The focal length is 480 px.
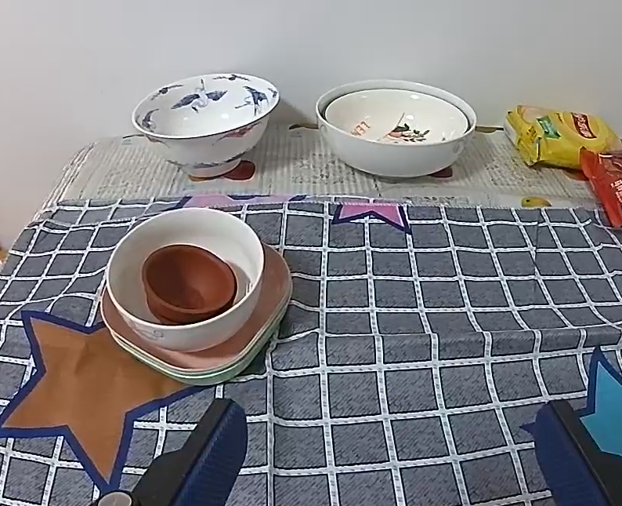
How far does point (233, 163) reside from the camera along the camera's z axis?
58.2 centimetres

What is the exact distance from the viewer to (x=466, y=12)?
58.3 centimetres

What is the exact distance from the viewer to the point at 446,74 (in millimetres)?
644

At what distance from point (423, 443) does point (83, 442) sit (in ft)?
0.84

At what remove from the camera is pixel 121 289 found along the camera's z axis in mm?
343

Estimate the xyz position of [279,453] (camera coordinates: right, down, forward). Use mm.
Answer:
(-25, 136, 313)

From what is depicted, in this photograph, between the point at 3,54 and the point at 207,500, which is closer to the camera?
the point at 207,500

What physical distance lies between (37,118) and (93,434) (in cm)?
54.5

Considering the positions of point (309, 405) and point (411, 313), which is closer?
point (309, 405)

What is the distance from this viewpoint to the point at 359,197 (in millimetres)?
534

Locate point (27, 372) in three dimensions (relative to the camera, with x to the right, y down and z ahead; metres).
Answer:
(-0.242, 0.093, 0.347)

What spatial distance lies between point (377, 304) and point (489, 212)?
0.19 metres

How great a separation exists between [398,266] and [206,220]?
18.4 cm

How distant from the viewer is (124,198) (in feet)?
1.82

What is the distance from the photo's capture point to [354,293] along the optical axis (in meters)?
0.43

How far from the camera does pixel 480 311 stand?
40.7cm

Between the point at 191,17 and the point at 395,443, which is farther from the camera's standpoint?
the point at 191,17

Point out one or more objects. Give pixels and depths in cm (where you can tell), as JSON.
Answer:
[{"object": "checked cloth", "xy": [399, 348], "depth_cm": 35.6}, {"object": "yellow snack bag", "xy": [559, 135], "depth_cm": 57.0}, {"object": "large white bowl", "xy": [395, 135]}, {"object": "blue-patterned bowl", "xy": [205, 121], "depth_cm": 63.5}, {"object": "small brown bowl", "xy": [186, 279], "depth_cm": 37.4}]
